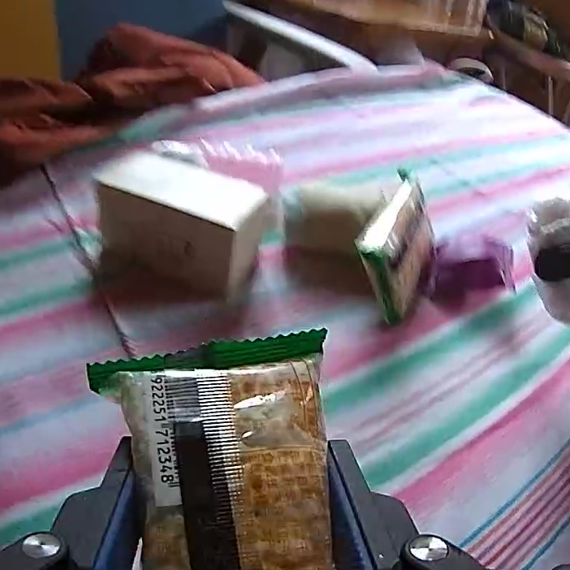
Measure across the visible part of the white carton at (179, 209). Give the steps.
Actual size ≈ 7.1 cm
Edge pixels: (153, 270), (199, 166)
Size in the image = √((199 − 153)² + (270 − 166)²) = 114 px
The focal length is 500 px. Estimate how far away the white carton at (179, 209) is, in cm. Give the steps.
Distance from the camera = focal length × actual size / size in the image = 500 × 7.1 / 114 = 31.1 cm
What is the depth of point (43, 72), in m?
0.83
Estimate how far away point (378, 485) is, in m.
0.21
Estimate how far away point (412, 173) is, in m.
0.44
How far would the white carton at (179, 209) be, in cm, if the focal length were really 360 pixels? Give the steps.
Distance from the camera = focal length × actual size / size in the image = 360 × 7.1 / 114 = 22.4 cm
